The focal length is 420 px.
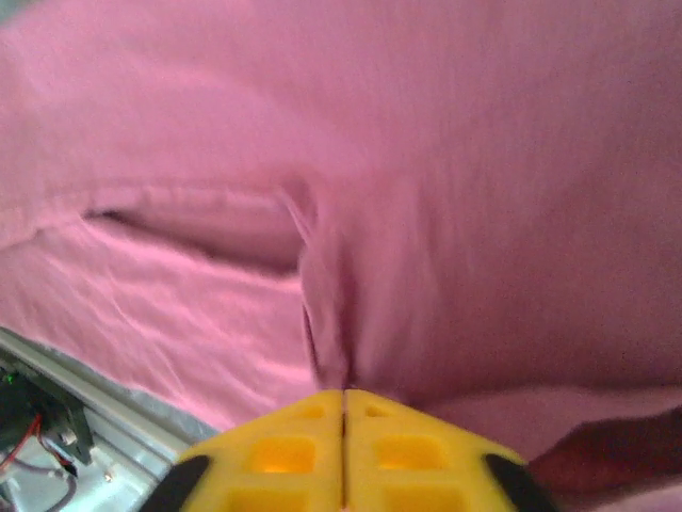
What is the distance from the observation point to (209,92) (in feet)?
0.50

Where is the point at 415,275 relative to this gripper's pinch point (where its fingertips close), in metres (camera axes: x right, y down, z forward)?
(0.020, -0.028, 0.028)

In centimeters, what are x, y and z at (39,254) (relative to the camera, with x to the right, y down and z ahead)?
(-22.3, 0.1, 30.1)

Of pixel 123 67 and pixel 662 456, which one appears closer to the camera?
pixel 662 456

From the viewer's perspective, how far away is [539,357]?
4.44 inches

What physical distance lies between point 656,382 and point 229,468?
0.10 m

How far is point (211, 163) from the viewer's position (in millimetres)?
165

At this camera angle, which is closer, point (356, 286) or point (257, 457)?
point (257, 457)

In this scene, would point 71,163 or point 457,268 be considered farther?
point 71,163

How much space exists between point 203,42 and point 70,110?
0.11 metres

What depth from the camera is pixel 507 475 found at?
0.06m

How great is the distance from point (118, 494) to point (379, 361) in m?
0.35

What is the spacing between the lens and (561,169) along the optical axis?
0.315 feet

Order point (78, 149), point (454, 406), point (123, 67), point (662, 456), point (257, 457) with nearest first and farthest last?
1. point (257, 457)
2. point (662, 456)
3. point (454, 406)
4. point (123, 67)
5. point (78, 149)

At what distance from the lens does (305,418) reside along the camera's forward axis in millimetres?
77

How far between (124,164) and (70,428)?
0.968 ft

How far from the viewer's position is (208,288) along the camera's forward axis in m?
0.19

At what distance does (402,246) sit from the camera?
4.79 inches

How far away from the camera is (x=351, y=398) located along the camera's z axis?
0.08 metres

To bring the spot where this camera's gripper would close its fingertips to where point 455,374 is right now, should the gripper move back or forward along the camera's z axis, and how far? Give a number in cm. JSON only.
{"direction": "forward", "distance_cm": 3.2}

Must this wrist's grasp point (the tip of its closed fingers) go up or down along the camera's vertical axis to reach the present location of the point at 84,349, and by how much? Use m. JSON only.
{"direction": "down", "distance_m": 0.035}

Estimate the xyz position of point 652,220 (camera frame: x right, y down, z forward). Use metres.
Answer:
(0.067, -0.007, 0.090)

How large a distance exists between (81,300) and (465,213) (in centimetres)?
27.5

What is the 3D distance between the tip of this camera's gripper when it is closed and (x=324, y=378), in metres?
0.05

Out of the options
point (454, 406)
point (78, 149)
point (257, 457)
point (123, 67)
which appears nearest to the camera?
point (257, 457)

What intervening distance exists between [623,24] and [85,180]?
0.24 meters

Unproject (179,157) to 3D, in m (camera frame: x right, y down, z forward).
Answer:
(-0.070, -0.040, 0.175)
